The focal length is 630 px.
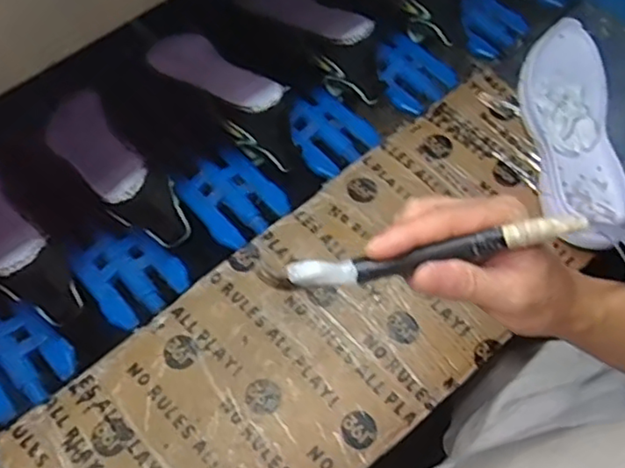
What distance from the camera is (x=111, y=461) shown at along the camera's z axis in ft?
1.88

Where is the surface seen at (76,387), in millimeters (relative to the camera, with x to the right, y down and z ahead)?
(-218, 143, 602)

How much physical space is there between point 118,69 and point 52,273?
0.853ft

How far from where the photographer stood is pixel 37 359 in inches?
25.67

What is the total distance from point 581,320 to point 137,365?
1.349 feet

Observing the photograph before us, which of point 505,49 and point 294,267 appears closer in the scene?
point 294,267

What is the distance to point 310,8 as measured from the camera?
768 mm

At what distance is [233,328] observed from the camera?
619 mm

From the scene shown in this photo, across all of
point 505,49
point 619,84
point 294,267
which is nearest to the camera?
point 294,267

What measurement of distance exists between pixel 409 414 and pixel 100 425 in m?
0.28

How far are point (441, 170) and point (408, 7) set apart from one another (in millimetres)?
240

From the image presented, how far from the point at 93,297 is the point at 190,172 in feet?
0.60

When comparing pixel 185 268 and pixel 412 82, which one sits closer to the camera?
pixel 185 268

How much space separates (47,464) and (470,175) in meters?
0.51

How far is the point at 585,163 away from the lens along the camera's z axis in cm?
67.9

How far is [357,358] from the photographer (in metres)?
0.61

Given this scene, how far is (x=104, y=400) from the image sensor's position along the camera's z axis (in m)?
0.60

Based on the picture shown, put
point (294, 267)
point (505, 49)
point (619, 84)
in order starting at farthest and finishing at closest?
point (505, 49) > point (619, 84) > point (294, 267)

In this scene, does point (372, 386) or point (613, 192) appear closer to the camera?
point (372, 386)

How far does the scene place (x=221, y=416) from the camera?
1.923 feet

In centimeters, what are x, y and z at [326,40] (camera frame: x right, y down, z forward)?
(1.7, -22.3, 72.4)

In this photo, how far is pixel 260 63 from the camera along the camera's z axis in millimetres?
822

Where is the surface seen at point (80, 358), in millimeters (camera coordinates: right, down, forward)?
(-235, 126, 658)
